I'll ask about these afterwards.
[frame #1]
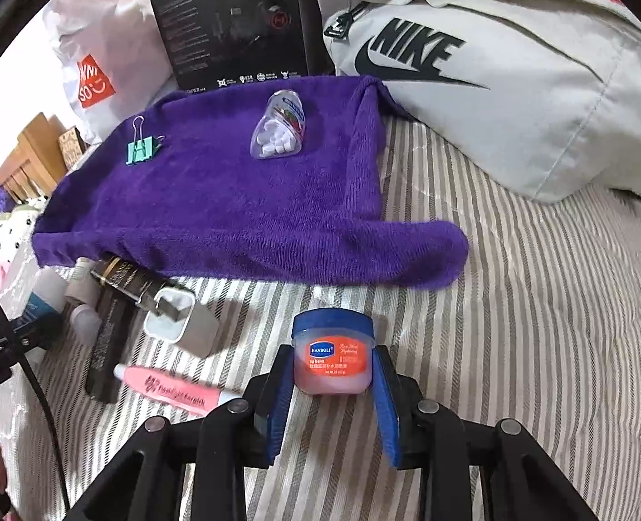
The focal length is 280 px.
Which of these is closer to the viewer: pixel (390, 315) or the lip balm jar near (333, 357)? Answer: The lip balm jar near (333, 357)
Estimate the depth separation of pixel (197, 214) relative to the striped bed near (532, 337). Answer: 2.8 inches
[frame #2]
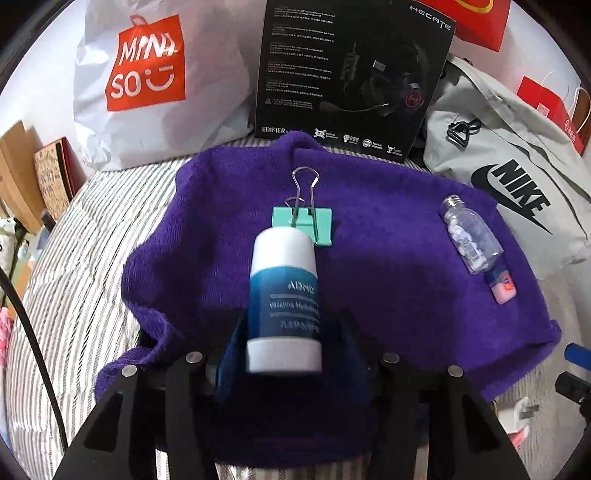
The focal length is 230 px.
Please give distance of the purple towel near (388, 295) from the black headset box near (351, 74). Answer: 9.1 inches
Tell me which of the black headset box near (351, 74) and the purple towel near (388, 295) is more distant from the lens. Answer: The black headset box
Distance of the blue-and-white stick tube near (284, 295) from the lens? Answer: 3.9 inches
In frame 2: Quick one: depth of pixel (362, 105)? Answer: 8.4 inches
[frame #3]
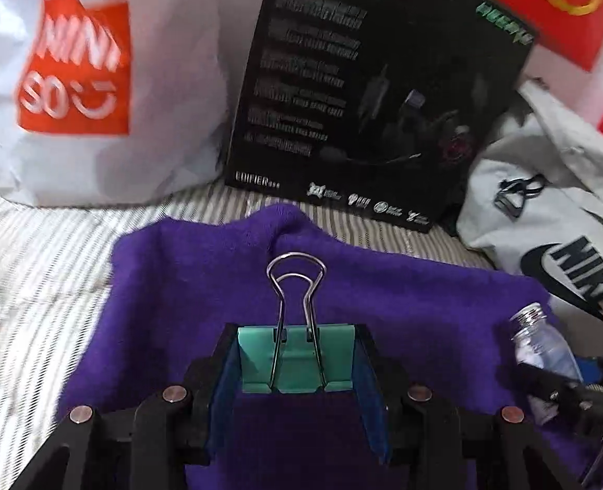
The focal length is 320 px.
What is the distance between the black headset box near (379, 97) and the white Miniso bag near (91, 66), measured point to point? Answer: 7.7 inches
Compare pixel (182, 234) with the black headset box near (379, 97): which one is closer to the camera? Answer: Pixel (182, 234)
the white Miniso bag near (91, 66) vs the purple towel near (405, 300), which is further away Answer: The purple towel
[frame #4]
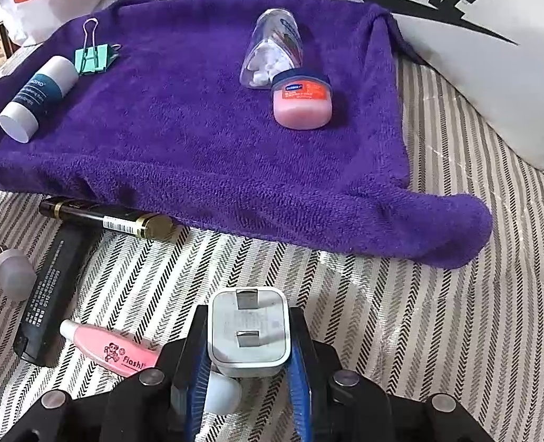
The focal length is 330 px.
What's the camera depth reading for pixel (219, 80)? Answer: 8.4 inches
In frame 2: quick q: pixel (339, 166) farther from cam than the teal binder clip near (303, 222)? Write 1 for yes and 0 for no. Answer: 1
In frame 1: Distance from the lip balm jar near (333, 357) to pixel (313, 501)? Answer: 2.7 inches
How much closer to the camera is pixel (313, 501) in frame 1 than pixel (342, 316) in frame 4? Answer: 1.8 inches
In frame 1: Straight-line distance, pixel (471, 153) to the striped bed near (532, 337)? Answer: 5.8 inches
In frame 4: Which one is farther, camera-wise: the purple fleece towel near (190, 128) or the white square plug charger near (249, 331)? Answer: The purple fleece towel
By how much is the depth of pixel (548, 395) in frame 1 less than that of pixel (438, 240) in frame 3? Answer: 8.7 inches
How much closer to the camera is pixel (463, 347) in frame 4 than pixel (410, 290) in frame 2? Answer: 1.2 inches
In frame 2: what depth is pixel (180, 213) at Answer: 5.1 inches
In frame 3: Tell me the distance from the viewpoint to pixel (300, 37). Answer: 7.4 inches
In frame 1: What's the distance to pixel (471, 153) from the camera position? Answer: 7.4 inches
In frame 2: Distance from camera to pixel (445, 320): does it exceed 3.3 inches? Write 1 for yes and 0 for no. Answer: 1
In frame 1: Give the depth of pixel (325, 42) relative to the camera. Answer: 10.3 inches
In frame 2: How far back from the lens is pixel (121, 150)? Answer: 6.9 inches
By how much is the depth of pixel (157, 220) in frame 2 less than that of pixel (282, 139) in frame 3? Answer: 3.1 inches
